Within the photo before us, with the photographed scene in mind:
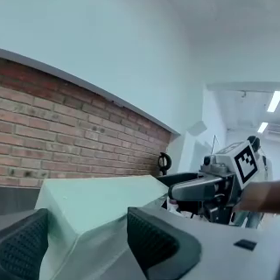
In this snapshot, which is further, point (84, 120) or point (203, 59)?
point (203, 59)

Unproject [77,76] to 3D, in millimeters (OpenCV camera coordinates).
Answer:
(-303, -339, 594)

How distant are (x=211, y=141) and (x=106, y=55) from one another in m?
2.714

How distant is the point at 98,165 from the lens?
93.6cm

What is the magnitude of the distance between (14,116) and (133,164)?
104.6 centimetres

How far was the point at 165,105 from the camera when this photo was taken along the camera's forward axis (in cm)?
132.3

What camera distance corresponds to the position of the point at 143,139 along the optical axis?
1340 mm

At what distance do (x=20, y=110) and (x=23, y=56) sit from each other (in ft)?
0.910

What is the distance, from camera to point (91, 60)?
0.646m

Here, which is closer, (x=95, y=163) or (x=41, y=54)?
(x=41, y=54)

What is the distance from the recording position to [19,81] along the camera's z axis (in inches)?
17.81

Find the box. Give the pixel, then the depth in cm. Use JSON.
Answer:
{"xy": [98, 196], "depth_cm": 10.0}

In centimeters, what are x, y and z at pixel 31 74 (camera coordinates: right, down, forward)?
(-54.0, -36.6, 49.8)

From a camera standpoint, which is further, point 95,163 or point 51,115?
point 95,163

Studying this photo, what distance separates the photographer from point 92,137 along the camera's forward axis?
0.865 meters

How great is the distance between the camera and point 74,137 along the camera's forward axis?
751mm

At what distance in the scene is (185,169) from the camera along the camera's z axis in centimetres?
184.3

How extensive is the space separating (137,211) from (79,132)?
0.790 metres
